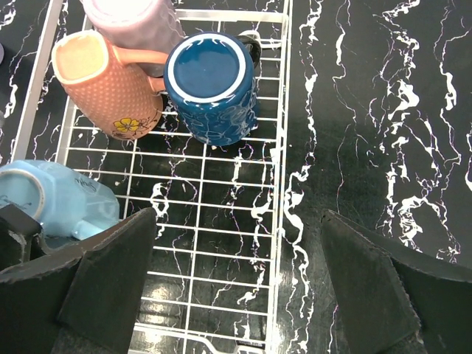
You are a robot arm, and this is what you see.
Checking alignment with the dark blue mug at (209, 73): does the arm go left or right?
Left
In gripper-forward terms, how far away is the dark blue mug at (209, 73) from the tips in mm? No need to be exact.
158 mm
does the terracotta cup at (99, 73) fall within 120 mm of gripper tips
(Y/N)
N
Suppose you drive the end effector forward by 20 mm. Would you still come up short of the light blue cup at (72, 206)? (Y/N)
Y
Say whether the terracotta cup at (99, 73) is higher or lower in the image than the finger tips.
Higher
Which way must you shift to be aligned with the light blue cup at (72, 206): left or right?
Left
